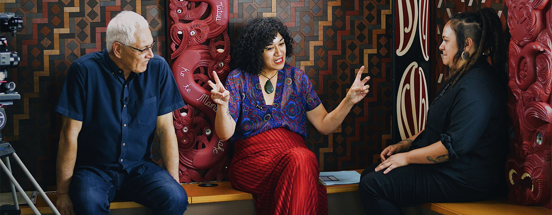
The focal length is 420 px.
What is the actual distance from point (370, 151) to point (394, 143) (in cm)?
21

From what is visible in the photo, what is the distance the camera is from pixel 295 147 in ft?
10.1

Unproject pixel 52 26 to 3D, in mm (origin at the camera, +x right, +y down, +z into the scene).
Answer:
(-1686, -608, 3207)

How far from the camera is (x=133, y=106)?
2.86 metres

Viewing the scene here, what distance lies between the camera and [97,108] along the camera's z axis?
2.77m

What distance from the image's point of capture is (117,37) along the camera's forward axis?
2686 millimetres

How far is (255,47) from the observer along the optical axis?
3.18 metres

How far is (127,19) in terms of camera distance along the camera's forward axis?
268 cm

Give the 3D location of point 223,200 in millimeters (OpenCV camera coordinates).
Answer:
(-373, 653, 2988)

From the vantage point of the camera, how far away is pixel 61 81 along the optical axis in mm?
3219

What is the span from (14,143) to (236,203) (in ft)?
5.77

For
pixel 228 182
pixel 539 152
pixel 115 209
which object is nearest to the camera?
pixel 539 152

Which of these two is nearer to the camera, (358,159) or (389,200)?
(389,200)

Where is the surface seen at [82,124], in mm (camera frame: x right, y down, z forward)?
(-1260, 113, 2756)

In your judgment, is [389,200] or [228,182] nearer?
[389,200]

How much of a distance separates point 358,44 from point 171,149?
1.80 metres

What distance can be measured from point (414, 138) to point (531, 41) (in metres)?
1.04

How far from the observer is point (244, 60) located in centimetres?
324

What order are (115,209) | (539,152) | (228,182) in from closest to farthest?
(539,152)
(115,209)
(228,182)

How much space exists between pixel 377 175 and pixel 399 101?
1.12 m

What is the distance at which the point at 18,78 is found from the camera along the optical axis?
3174 mm

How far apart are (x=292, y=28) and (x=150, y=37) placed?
1.27m

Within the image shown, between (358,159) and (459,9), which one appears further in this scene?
(358,159)
